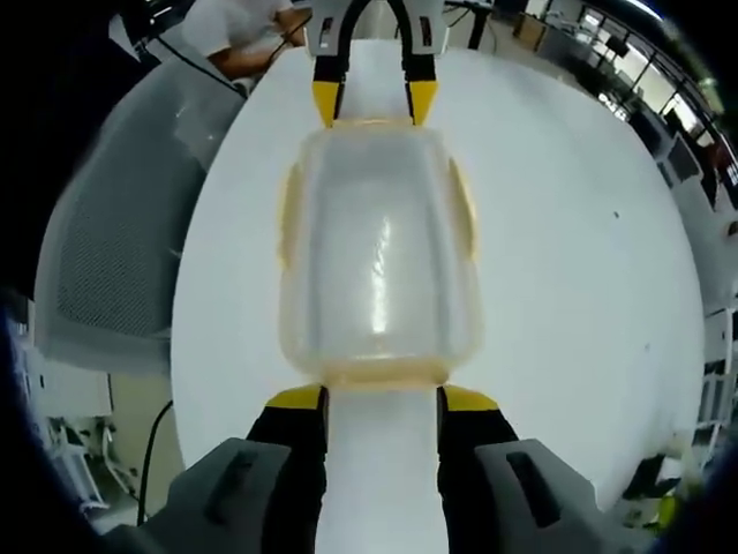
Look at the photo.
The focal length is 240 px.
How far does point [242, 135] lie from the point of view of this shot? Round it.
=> about 25 cm
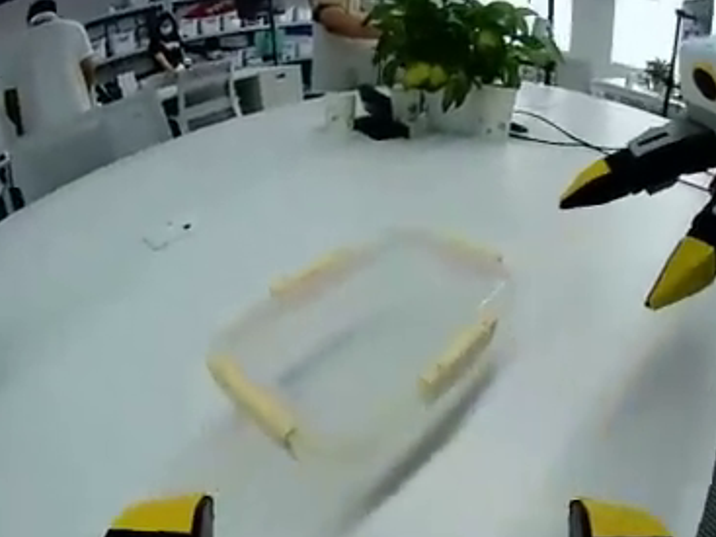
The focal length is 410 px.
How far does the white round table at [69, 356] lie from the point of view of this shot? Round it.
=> about 31 cm
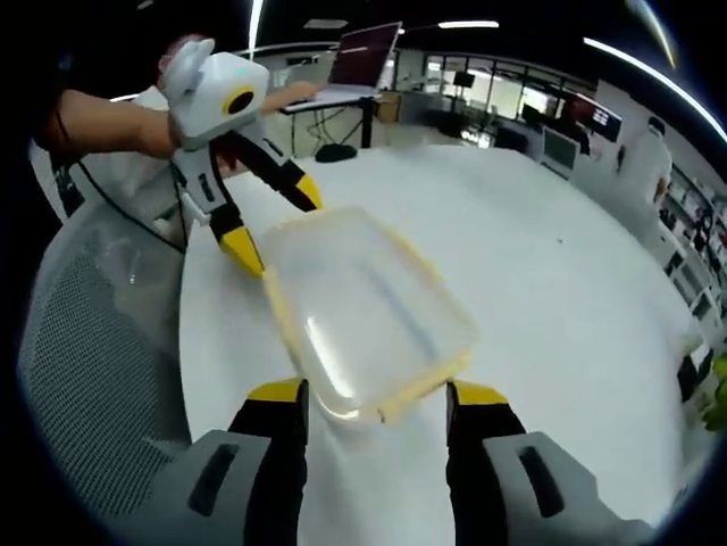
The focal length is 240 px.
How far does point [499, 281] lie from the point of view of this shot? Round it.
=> about 27 cm
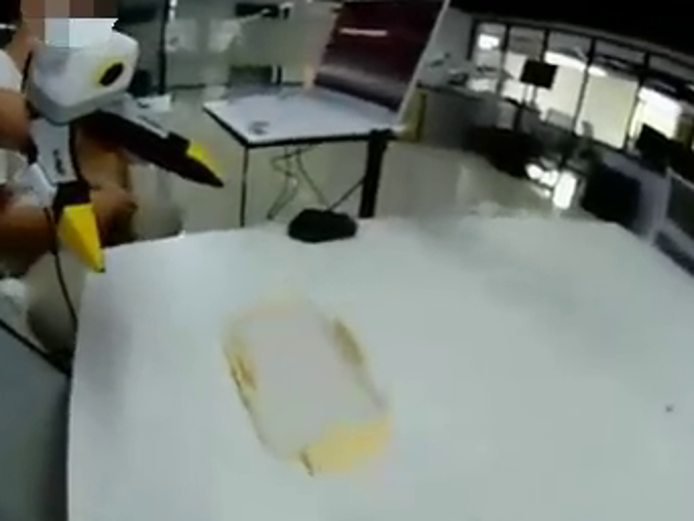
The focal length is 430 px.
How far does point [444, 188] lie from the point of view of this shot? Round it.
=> about 356 cm
